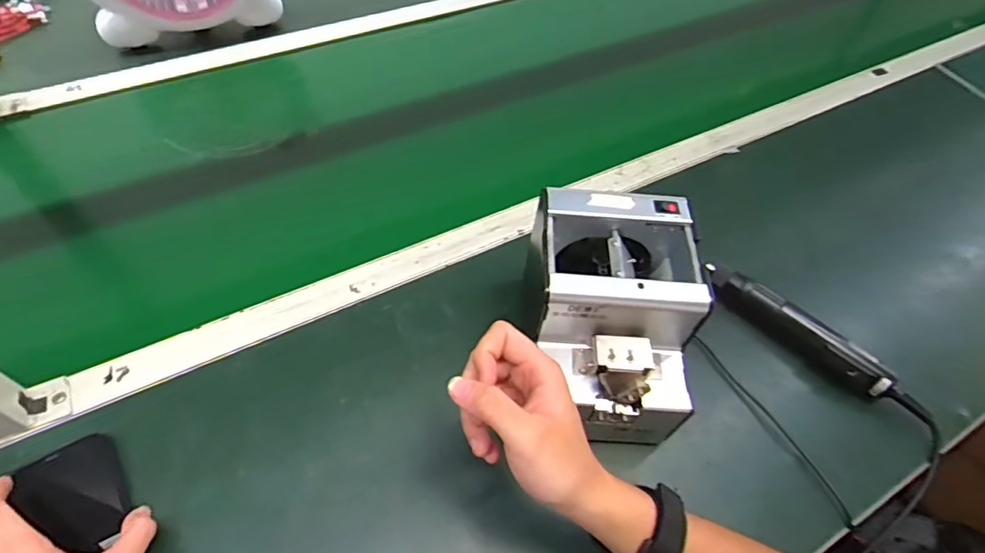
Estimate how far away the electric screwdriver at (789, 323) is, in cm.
55.3
